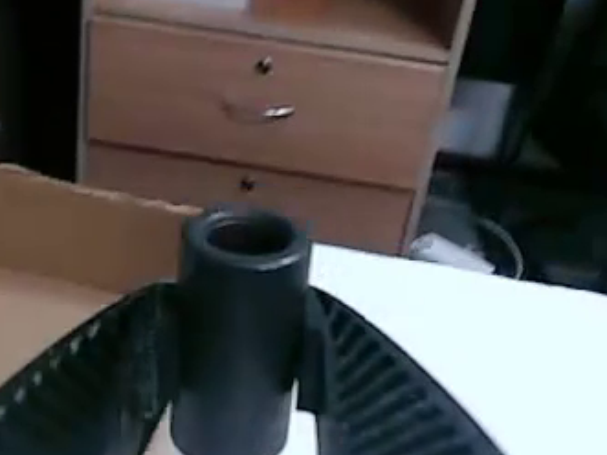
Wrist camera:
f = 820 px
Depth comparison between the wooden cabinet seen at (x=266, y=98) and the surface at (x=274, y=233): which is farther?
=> the wooden cabinet seen at (x=266, y=98)
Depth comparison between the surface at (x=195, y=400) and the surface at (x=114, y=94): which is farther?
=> the surface at (x=114, y=94)
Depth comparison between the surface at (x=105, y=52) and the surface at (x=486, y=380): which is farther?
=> the surface at (x=105, y=52)
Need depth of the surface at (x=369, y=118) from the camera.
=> 46.7 in
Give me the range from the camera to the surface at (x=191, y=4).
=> 47.7 in
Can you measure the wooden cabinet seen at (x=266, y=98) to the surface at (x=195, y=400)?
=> 42.5 in
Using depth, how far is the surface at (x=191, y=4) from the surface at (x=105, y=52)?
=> 5.8 in
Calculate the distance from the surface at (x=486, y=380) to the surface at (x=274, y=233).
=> 9.3 in
